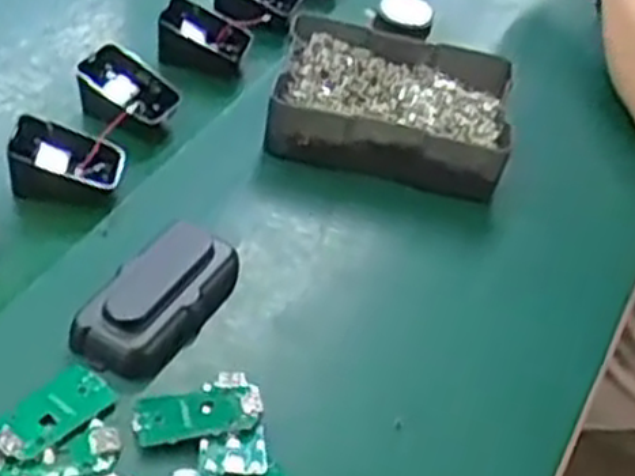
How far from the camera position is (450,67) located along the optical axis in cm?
73.4

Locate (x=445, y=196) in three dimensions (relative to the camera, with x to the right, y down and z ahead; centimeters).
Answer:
(8.5, -2.8, 67.3)

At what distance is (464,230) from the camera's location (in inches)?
26.40

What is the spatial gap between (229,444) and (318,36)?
341 mm

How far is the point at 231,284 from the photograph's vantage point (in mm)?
564

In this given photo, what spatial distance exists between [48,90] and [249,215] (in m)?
0.197

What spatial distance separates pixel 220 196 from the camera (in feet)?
2.124

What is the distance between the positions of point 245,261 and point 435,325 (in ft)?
0.420

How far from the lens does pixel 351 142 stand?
2.155 ft

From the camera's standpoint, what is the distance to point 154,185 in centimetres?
63.6

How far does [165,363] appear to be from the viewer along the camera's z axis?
1.731 ft

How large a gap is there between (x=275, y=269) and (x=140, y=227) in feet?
0.290

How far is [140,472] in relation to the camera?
477mm

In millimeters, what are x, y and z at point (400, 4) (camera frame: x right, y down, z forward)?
(63, -180, 773)

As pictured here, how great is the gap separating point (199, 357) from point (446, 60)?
31.6 centimetres

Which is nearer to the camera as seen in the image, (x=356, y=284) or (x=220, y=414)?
(x=220, y=414)

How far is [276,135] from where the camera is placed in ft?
2.143

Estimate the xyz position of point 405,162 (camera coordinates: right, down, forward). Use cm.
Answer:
(5.7, -4.9, 65.7)

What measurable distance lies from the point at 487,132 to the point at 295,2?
8.23 inches

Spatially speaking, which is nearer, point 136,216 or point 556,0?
point 136,216

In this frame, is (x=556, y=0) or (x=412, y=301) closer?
(x=412, y=301)

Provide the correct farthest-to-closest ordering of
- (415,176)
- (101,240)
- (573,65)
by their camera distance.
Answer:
(573,65) > (415,176) > (101,240)

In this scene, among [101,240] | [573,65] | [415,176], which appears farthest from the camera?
[573,65]
